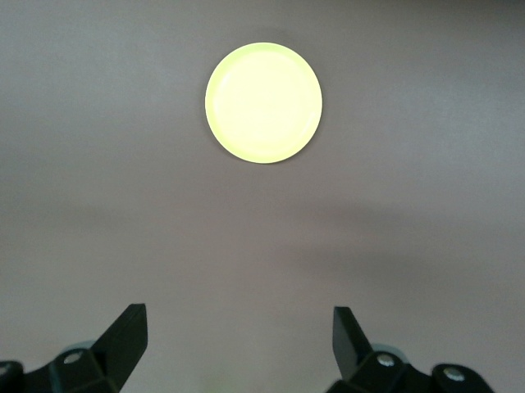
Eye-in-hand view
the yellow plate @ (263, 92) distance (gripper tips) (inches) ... 16
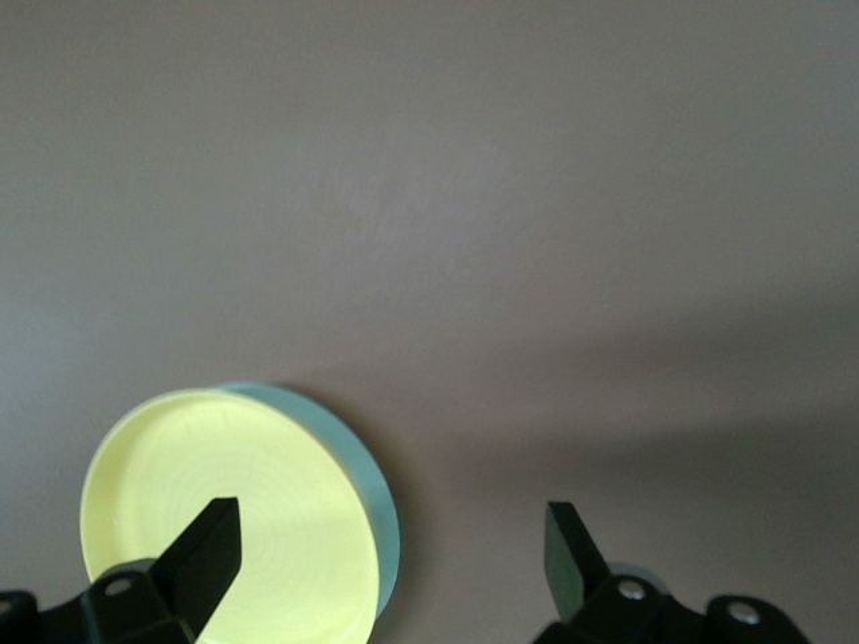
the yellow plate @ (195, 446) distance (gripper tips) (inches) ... 8
